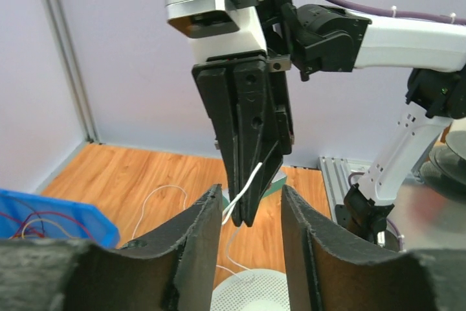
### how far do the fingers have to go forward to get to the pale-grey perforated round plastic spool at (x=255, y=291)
Approximately 37 mm.

